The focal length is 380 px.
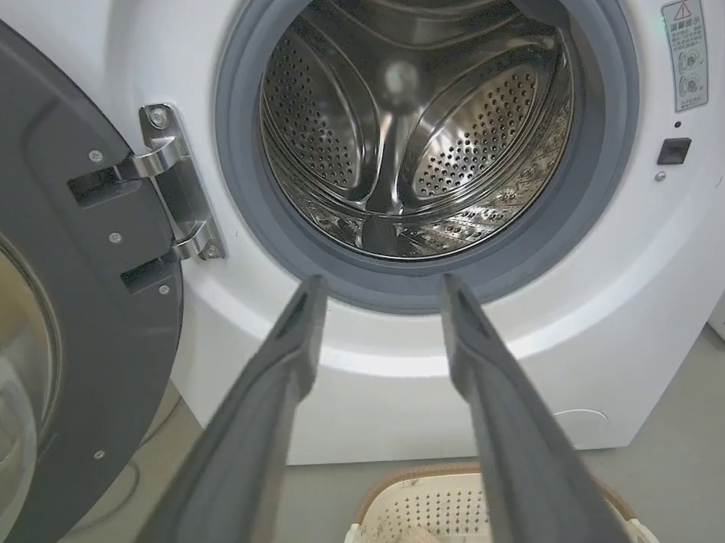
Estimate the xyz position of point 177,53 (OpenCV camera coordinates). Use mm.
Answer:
(-132, -156, 269)

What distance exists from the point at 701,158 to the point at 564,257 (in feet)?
0.451

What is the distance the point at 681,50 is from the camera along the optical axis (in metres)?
0.245

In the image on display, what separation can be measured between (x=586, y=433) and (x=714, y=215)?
0.351 m

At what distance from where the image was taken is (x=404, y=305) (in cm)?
40.0

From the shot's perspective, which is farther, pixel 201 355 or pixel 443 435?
pixel 443 435

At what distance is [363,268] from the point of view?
0.441 metres

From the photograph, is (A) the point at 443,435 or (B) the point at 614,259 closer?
(B) the point at 614,259

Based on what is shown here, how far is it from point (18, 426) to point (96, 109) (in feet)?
0.651

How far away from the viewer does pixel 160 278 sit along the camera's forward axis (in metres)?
0.310

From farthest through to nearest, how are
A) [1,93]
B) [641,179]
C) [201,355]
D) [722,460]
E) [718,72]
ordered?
[722,460] → [201,355] → [641,179] → [718,72] → [1,93]

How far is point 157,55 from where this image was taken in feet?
0.885

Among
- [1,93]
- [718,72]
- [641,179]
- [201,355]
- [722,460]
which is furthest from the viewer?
[722,460]

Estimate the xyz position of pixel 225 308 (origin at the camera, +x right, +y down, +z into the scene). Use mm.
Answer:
(-139, 38, 394)

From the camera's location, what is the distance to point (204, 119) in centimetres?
29.8

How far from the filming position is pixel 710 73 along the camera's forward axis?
0.824 feet

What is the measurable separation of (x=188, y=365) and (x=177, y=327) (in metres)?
0.126

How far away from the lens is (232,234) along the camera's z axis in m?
0.359

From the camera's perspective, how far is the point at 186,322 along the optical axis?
40.0 cm

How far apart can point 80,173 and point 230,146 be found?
103 millimetres

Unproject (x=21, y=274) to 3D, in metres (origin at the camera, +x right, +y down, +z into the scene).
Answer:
(-0.217, 0.002, 0.246)

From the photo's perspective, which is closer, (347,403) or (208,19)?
(208,19)

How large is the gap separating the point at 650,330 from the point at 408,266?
0.276 m
